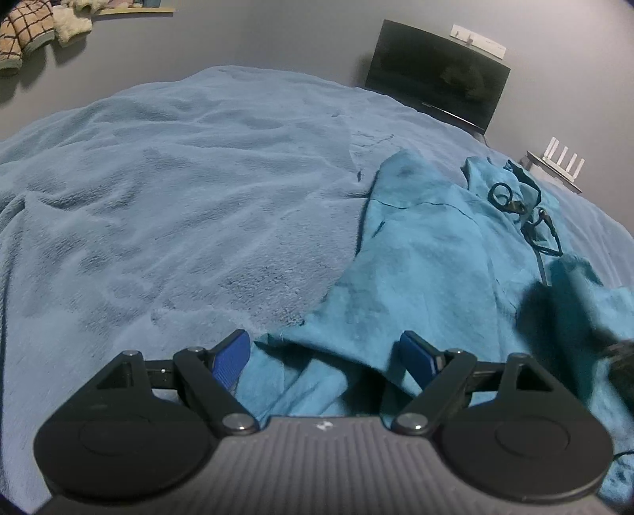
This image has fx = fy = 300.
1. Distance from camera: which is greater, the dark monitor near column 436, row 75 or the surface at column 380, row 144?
dark monitor near column 436, row 75
